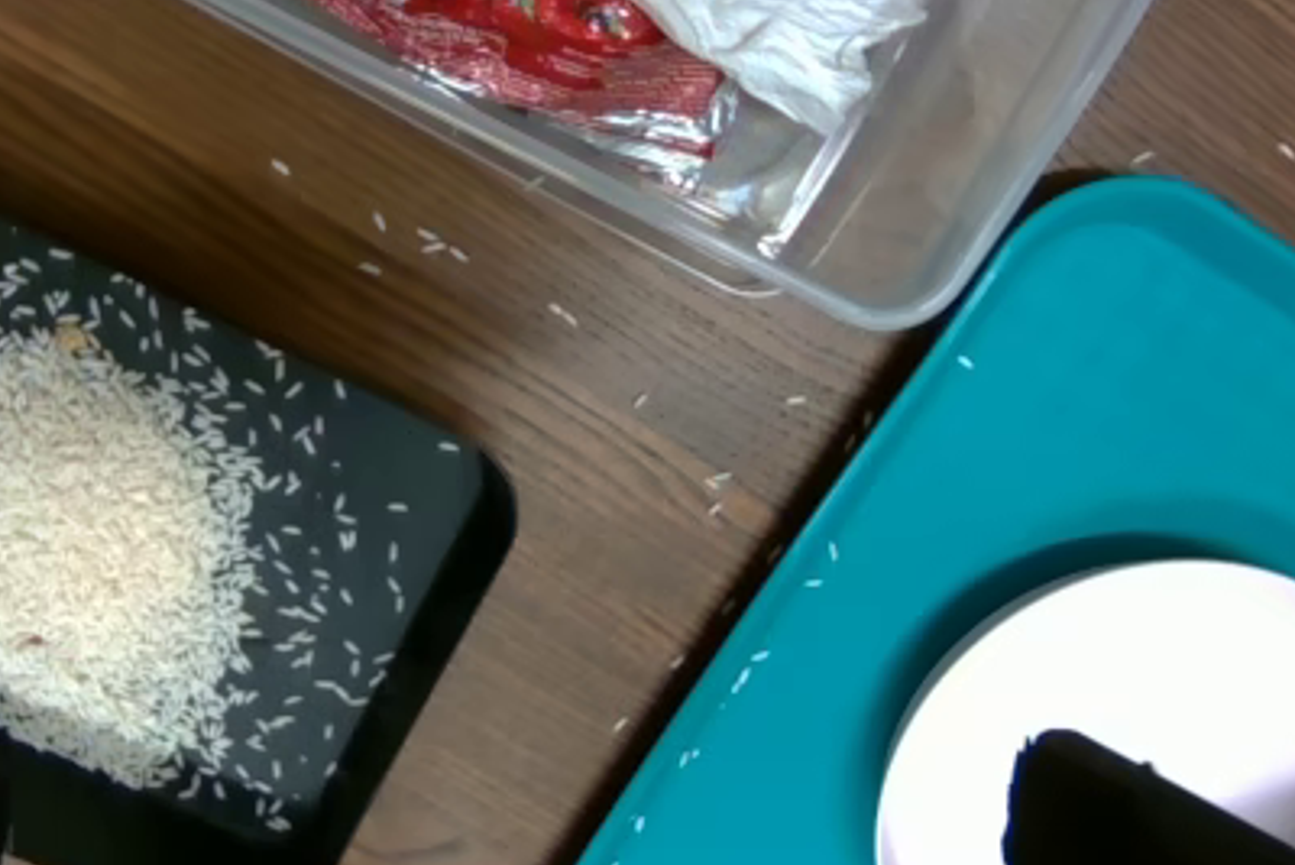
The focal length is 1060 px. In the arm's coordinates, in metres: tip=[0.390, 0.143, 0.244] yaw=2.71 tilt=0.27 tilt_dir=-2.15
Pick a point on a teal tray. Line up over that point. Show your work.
Teal tray: pixel (1173, 400)
Spot straight below the gripper: (477, 354)
Error right in the image ≈ 0.229 m
Error up in the image ≈ -0.015 m
Image right, in the arm's axes = (cos(yaw), sin(yaw)) = (cos(2.71), sin(2.71)) = (-0.908, 0.418)
Image up, in the arm's axes = (-sin(yaw), cos(yaw)) = (-0.418, -0.908)
Move = error right · image right + error up · image up = 0.229 · (-0.908, 0.418) + (-0.015) · (-0.418, -0.908) = (-0.202, 0.109) m
New position = tip + move = (0.390, 0.143) + (-0.202, 0.109) = (0.188, 0.252) m
Distance to move = √((-0.202)² + 0.109²) = 0.230 m
Lined up to begin with (within 0.02 m)? 0.230 ≥ 0.02, so no
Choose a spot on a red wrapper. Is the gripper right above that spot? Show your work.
Red wrapper: pixel (519, 27)
Spot straight below the gripper: (477, 354)
Error right in the image ≈ 0.011 m
Error up in the image ≈ 0.095 m
Image right, in the arm's axes = (cos(yaw), sin(yaw)) = (cos(2.71), sin(2.71)) = (-0.908, 0.418)
Image up, in the arm's axes = (-sin(yaw), cos(yaw)) = (-0.418, -0.908)
Move = error right · image right + error up · image up = 0.011 · (-0.908, 0.418) + 0.095 · (-0.418, -0.908) = (-0.050, -0.082) m
New position = tip + move = (0.390, 0.143) + (-0.050, -0.082) = (0.340, 0.061) m
Distance to move = √((-0.050)² + (-0.082)²) = 0.096 m
Lined up (within 0.02 m)? 0.096 ≥ 0.02, so no
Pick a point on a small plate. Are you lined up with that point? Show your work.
Small plate: pixel (1189, 659)
Spot straight below the gripper: (477, 354)
Error right in the image ≈ 0.247 m
Error up in the image ≈ -0.106 m
Image right, in the arm's axes = (cos(yaw), sin(yaw)) = (cos(2.71), sin(2.71)) = (-0.908, 0.418)
Image up, in the arm's axes = (-sin(yaw), cos(yaw)) = (-0.418, -0.908)
Move = error right · image right + error up · image up = 0.247 · (-0.908, 0.418) + (-0.106) · (-0.418, -0.908) = (-0.180, 0.199) m
New position = tip + move = (0.390, 0.143) + (-0.180, 0.199) = (0.210, 0.342) m
Distance to move = √((-0.180)² + 0.199²) = 0.268 m
Lined up (within 0.02 m)? 0.268 ≥ 0.02, so no
